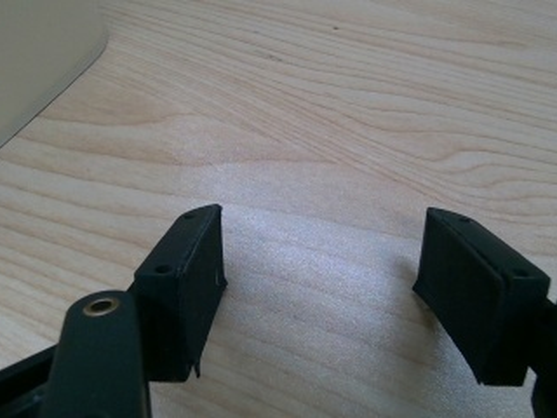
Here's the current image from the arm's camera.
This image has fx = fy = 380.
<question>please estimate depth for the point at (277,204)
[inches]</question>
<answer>Around 4.8 inches</answer>
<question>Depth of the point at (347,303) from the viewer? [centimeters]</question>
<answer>Around 10.4 centimeters</answer>
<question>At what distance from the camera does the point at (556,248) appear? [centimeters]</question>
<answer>Around 11.1 centimeters</answer>
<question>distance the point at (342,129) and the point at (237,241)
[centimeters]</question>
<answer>Around 5.7 centimeters</answer>
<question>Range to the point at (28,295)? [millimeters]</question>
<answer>Around 107 millimeters</answer>
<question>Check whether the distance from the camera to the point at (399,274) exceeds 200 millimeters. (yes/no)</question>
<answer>No</answer>
